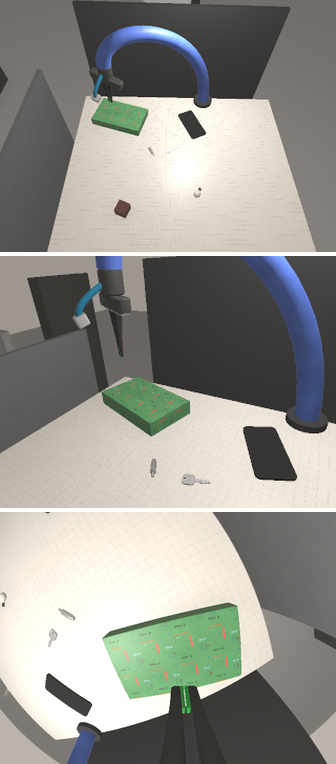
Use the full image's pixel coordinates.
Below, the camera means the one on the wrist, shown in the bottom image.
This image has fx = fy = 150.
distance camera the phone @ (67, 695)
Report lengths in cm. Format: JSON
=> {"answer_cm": 32.0}
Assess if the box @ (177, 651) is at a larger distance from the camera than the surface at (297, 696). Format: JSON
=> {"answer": false}
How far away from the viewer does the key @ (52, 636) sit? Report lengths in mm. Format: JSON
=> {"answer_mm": 267}
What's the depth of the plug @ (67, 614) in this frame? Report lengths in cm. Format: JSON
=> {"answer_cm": 24.3}
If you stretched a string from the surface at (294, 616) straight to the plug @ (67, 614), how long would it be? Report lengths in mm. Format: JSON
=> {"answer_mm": 605}
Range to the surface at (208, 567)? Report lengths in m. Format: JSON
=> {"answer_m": 0.228}
